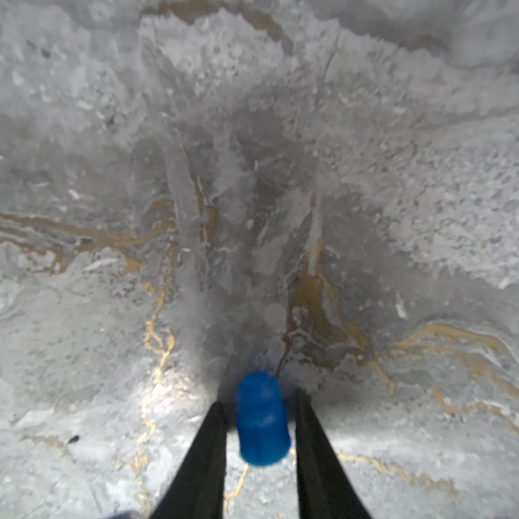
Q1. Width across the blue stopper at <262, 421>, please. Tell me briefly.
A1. Approximately 15 mm.

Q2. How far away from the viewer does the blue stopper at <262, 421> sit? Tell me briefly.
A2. Around 84 mm.

